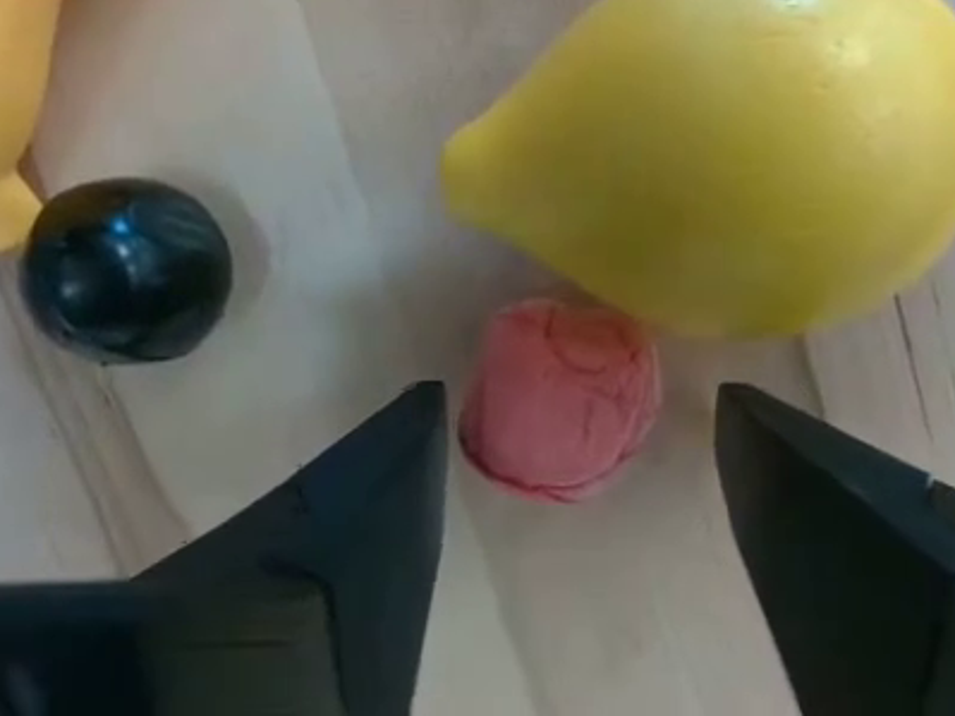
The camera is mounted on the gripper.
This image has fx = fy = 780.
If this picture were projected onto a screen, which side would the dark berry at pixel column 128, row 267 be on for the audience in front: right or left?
left

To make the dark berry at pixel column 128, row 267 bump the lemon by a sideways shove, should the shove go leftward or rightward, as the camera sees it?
rightward

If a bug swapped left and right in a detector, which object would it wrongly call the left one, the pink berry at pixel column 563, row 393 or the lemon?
the lemon

